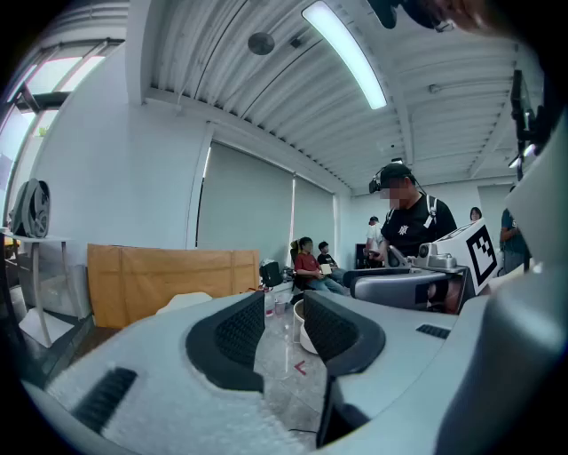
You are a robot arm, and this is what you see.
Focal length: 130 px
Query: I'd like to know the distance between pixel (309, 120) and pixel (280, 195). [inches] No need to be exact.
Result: Best guess: 53 inches.
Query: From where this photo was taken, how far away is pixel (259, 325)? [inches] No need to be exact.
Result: Roughly 3 inches.
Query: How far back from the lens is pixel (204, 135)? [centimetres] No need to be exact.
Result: Somewhere near 141 centimetres.
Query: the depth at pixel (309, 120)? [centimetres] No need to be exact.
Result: That's 169 centimetres.
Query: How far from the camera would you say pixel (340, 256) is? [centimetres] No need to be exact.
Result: 358 centimetres or so.
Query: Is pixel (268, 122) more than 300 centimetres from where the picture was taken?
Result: No
